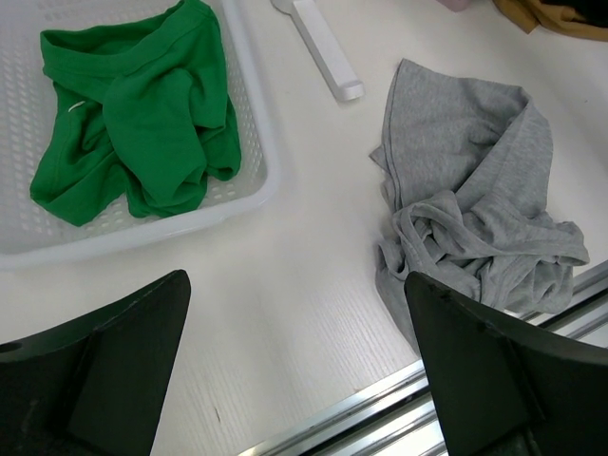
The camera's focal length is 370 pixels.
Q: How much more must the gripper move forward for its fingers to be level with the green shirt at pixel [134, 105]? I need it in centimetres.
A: Looks like 24.2 centimetres.
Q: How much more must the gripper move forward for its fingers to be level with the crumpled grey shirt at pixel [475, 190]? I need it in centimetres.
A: Looks like 21.7 centimetres.
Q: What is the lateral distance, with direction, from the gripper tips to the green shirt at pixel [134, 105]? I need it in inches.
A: It's 6.5 inches left.
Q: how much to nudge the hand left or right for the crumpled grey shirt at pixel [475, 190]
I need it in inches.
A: Close to 7.4 inches right.
